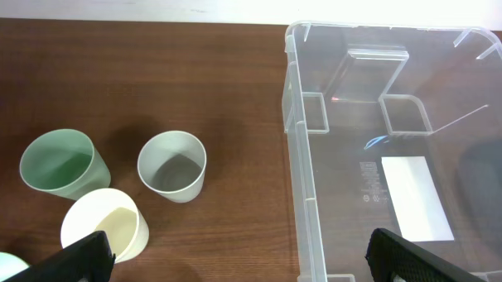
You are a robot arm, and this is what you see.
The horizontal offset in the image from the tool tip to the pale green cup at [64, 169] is 24 centimetres to the left.
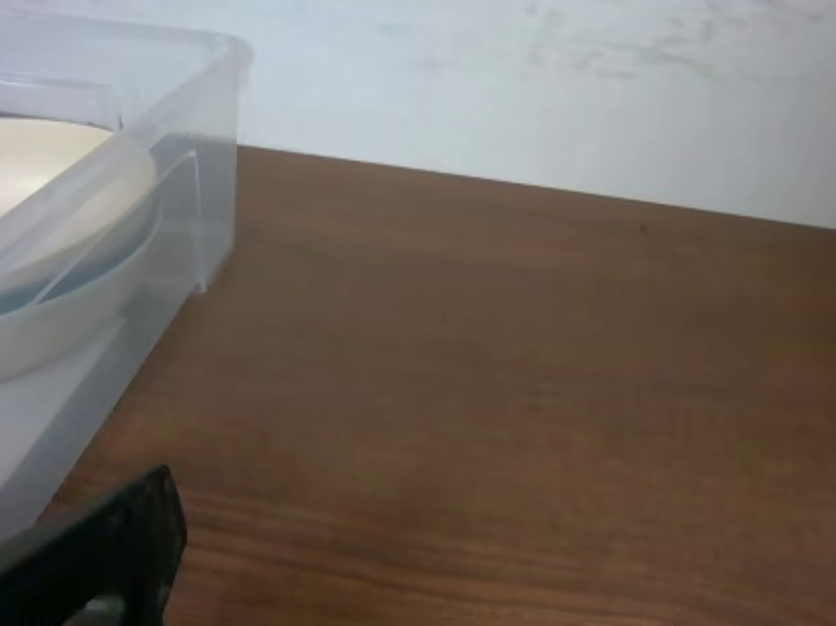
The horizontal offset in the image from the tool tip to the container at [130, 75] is 24 centimetres to the left.
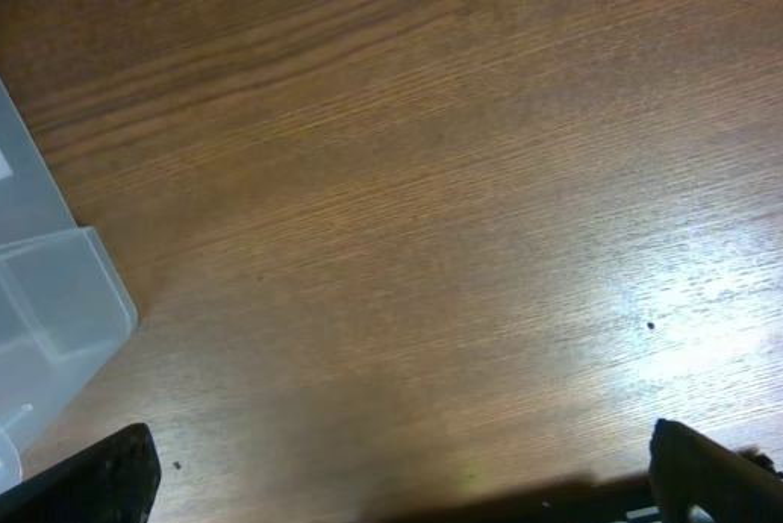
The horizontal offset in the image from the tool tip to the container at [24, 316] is 23 centimetres to the left.
